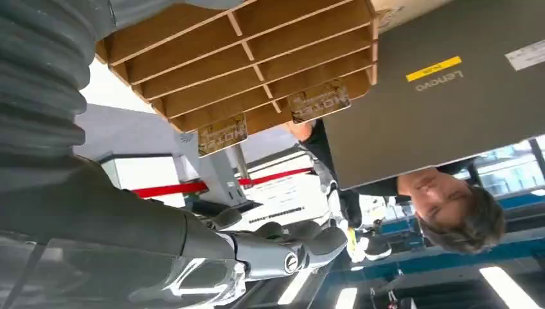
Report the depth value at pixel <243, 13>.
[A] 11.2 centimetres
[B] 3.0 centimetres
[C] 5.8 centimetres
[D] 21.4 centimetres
D
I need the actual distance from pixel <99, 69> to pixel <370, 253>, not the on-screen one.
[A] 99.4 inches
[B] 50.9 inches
A
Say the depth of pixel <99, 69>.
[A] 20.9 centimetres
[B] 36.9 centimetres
B
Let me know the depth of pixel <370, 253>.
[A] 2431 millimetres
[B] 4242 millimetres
A
